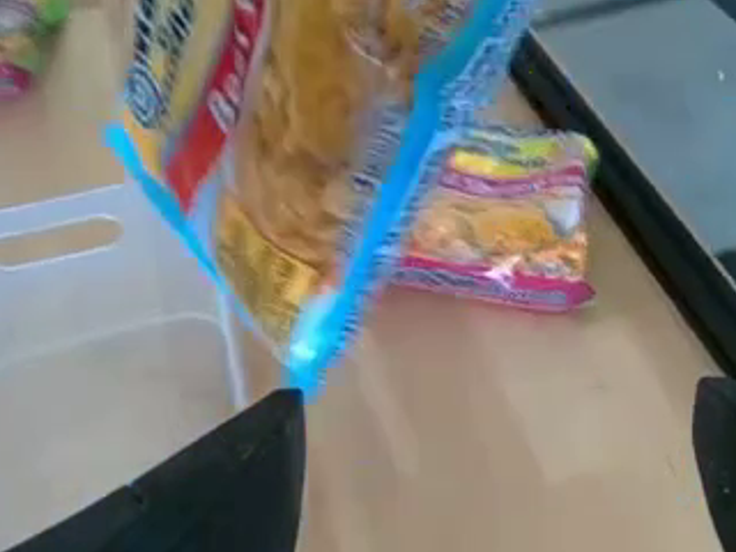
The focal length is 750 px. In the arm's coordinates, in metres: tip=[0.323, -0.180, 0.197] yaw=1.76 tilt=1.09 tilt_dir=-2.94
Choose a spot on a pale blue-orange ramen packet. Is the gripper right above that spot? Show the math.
Pale blue-orange ramen packet: pixel (334, 1)
Spot straight below the gripper: below the image
Gap right in the image: about -0.027 m
Gap up in the image: about 0.073 m
Image right, in the arm's axes = (cos(yaw), sin(yaw)) = (cos(1.76), sin(1.76)) = (-0.188, 0.982)
Image up, in the arm's axes = (-sin(yaw), cos(yaw)) = (-0.982, -0.188)
Move = gap right * image right + gap up * image up = -0.027 * (-0.188, 0.982) + 0.073 * (-0.982, -0.188) = (-0.067, -0.040) m
Target = tip + move = (0.323, -0.180) + (-0.067, -0.040) = (0.256, -0.220) m
Distance to move = sqrt((-0.067)^2 + (-0.040)^2) = 0.078 m
Lined up (within 0.02 m)? 0.078 >= 0.02, so no
